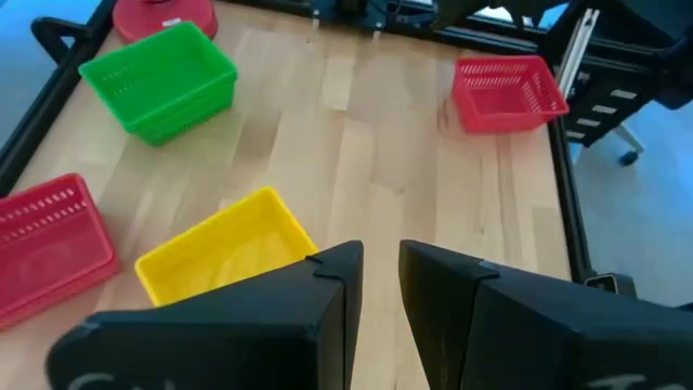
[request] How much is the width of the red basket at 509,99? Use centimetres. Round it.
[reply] 16 cm
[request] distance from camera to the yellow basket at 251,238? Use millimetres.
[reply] 425 mm
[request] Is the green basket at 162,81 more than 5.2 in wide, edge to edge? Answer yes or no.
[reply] yes
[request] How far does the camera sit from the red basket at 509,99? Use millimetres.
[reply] 598 mm
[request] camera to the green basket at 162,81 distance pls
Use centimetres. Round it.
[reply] 51 cm
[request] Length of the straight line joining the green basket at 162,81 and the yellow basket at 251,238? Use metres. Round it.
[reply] 0.28 m
